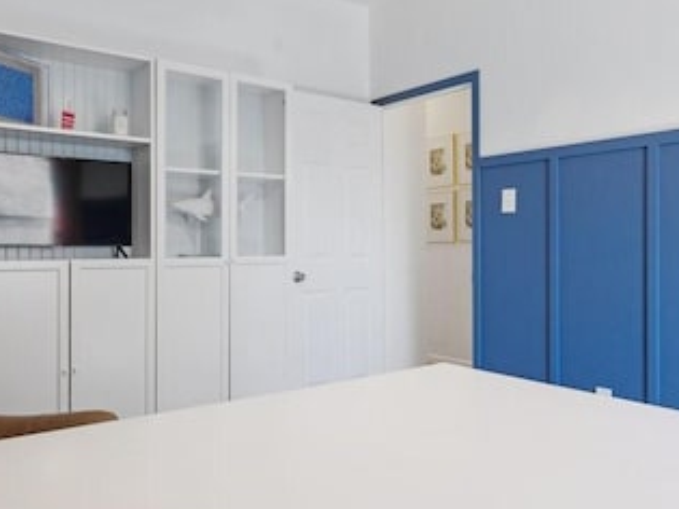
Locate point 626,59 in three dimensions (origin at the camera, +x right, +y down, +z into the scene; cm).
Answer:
(137, -95, 303)

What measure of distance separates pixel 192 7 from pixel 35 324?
199 centimetres

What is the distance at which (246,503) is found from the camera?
2.53ft

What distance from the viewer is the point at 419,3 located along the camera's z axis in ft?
13.1

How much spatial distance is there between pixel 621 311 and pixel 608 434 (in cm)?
218

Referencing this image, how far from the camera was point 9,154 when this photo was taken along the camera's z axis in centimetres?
268

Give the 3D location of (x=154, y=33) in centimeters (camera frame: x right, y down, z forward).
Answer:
(-104, -123, 331)

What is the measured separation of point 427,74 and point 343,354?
6.28 feet

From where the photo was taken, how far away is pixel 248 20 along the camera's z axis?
370 cm

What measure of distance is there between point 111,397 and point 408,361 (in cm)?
239

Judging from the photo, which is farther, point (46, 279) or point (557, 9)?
point (557, 9)

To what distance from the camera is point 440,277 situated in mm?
5285

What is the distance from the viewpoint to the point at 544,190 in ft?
11.1

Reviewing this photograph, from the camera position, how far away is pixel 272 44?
12.6ft

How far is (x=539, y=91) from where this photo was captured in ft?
11.1

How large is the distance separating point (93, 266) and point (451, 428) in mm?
2149

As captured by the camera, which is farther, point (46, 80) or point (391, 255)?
point (391, 255)

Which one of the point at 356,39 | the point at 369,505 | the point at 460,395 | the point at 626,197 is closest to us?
the point at 369,505

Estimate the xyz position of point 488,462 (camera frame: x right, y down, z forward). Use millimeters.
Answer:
(216, 305, 936)

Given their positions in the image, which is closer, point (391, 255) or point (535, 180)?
point (535, 180)

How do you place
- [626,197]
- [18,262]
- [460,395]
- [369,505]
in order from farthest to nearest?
[626,197] → [18,262] → [460,395] → [369,505]

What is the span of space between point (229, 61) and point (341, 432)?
302 cm

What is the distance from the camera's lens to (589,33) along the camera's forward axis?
3155 mm
